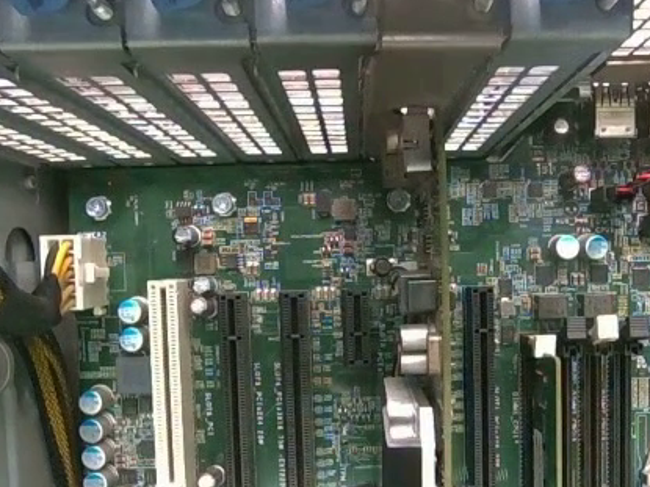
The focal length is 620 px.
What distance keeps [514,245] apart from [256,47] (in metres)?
0.130

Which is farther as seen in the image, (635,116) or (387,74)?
(635,116)

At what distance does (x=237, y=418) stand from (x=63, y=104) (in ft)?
0.379

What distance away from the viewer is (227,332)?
0.683 ft

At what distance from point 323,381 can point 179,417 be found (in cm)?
4.8

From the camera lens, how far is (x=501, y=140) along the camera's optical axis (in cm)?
18.4

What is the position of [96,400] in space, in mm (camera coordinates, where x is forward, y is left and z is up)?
(208, 76, -52)

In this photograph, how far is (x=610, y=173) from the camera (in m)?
0.204

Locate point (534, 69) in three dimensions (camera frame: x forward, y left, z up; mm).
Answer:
(117, -40, 33)

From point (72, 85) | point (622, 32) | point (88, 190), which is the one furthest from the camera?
point (88, 190)

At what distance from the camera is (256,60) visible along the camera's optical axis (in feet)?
0.369

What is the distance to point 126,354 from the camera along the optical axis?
0.687 ft

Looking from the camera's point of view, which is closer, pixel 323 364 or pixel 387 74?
pixel 387 74

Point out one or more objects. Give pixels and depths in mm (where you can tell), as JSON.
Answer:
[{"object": "motherboard", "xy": [290, 385], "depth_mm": 209}, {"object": "gpu", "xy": [411, 432]}]

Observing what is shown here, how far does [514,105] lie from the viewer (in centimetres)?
14.4

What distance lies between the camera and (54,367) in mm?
196

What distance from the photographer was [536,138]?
0.682ft

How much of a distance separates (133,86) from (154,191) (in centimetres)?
9.2
